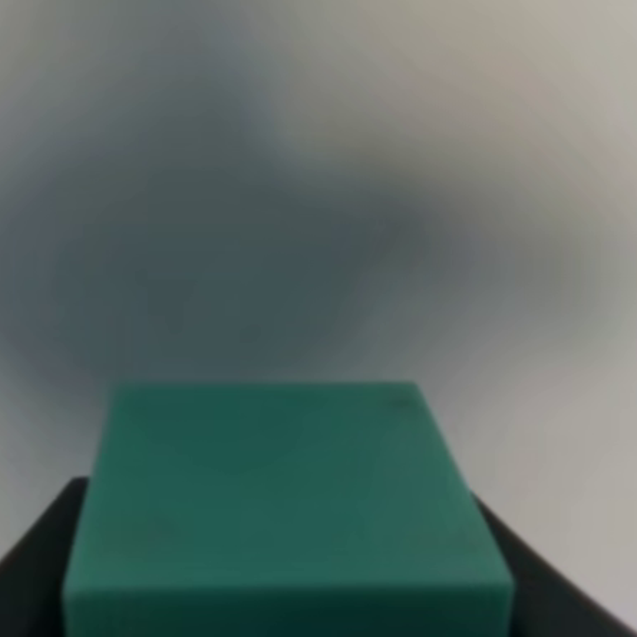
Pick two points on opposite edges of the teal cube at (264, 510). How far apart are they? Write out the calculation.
Real span: about 4.4 cm
Endpoints: (82, 510), (478, 510)
Span in pixels = 478 - 82 = 396 px
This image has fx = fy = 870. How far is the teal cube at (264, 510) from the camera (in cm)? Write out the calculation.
Depth = focal length * real span / span in pixels = 870 * 4.4 / 396 = 9.7 cm
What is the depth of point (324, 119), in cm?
13.0
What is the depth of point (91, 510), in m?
0.09
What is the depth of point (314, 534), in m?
0.09
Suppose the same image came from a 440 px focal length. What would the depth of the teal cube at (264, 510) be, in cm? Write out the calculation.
Depth = focal length * real span / span in pixels = 440 * 4.4 / 396 = 4.9 cm
